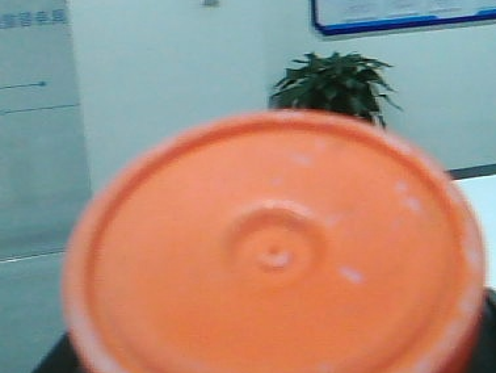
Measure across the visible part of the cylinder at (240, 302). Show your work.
Actual size ≈ 4.9 cm
Opposite edges: (63, 302), (482, 302)
Apparent size = 482 - 63 = 419 px
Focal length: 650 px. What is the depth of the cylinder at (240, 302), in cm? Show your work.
Depth = focal length × actual size / apparent size = 650 × 4.9 / 419 = 7.6 cm
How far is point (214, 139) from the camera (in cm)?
9.1
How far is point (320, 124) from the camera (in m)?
0.092
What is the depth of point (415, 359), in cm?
6.9
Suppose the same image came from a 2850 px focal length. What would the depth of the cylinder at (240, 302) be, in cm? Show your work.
Depth = focal length × actual size / apparent size = 2850 × 4.9 / 419 = 33.3 cm
